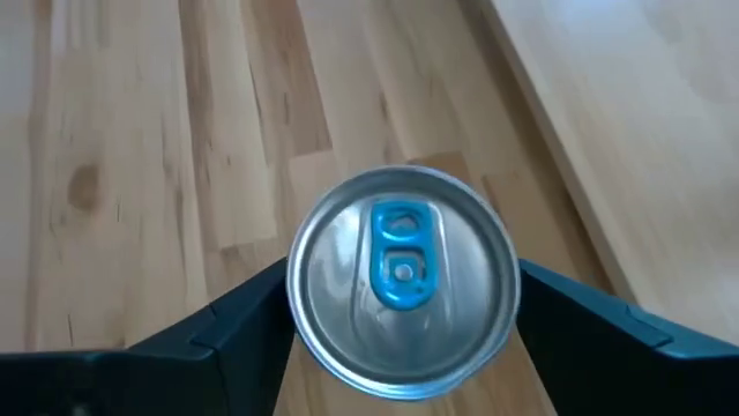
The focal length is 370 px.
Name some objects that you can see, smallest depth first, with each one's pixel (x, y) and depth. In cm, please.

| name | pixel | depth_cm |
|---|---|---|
| light wooden board | [636, 103] | 21.7 |
| light wooden board | [161, 155] | 23.8 |

